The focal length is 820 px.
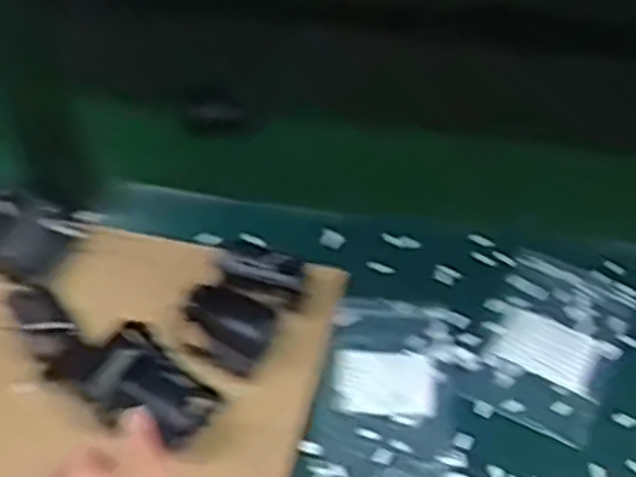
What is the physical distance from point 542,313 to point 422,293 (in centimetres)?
9.7

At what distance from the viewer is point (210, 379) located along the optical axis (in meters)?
0.607

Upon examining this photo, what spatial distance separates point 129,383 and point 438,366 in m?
0.229

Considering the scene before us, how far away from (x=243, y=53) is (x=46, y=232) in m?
0.537

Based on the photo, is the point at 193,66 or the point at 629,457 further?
the point at 193,66

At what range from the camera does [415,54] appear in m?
1.031

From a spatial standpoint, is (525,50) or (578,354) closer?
(578,354)

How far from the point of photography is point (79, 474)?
471 mm

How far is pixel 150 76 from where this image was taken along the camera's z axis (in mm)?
1212

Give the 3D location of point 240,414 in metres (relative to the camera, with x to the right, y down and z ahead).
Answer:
(-0.056, 0.127, 0.591)

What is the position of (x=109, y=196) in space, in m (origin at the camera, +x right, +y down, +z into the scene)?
(-0.183, -0.037, 0.720)

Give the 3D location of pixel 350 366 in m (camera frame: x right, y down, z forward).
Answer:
(0.025, 0.098, 0.625)

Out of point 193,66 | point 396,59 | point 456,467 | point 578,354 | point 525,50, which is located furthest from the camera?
point 193,66

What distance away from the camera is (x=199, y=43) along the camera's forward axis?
1.158m

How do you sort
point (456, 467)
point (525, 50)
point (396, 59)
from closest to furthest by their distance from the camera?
point (456, 467)
point (525, 50)
point (396, 59)

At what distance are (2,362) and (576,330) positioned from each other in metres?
0.439

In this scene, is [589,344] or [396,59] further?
[396,59]

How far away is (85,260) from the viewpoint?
67.4cm

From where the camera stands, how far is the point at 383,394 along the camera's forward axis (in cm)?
60.8

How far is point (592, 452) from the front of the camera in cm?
57.8

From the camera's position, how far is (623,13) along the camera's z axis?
3.016ft

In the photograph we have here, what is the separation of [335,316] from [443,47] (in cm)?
46.6

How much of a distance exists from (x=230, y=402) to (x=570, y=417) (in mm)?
249
